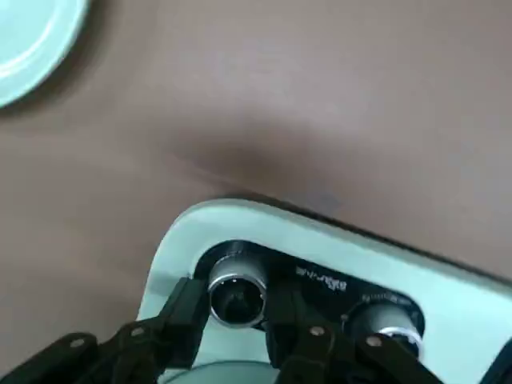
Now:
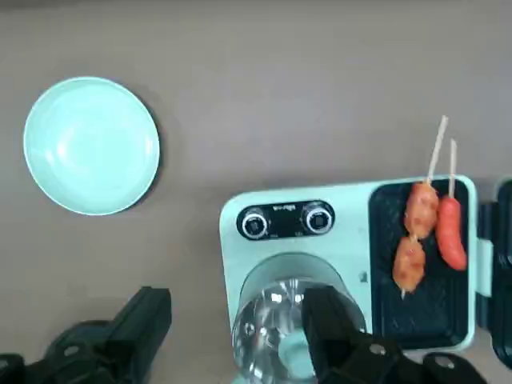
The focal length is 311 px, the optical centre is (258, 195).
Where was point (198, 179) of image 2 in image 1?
[159, 123]
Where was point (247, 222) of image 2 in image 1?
[224, 283]
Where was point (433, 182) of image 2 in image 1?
out of view
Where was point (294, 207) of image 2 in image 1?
[343, 286]
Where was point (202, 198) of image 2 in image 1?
[152, 164]
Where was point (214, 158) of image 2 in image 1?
[209, 93]
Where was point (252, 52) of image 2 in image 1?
out of view
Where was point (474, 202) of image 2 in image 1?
out of view
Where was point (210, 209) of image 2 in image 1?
[158, 193]
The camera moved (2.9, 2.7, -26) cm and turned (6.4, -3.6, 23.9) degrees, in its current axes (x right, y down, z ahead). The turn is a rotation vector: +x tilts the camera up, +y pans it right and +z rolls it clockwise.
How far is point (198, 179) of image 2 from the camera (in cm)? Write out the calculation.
Match in image 1: (159, 123)
Lens distortion: small
Without the rotation = (159, 123) rotated by (-6.4, 3.6, -23.9) degrees = (168, 199)
Parallax in x = 168 − 198 = -30 px
Pixels from centre = 168 − 258 = -90 px
Depth = (focal length × move right − pixels from centre × move ahead) / parallax = (311 × 2.9 − (-90) × (-26)) / (-30) = (901.9 − 2340) / (-30) = -1438.1 / (-30) = 47.9 cm
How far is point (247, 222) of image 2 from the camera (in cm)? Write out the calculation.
Match in image 1: (224, 283)
Lens distortion: small
Without the rotation = (224, 283) rotated by (-6.4, 3.6, -23.9) degrees = (289, 323)
Parallax in y = 323 − 222 = 101 px
Pixels from centre = 323 − 195 = 128 px
Depth = (focal length × move down − pixels from centre × move ahead) / parallax = (311 × 2.7 − 128 × (-26)) / 101 = (839.7 − (-3328)) / 101 = 4167.7 / 101 = 41.3 cm
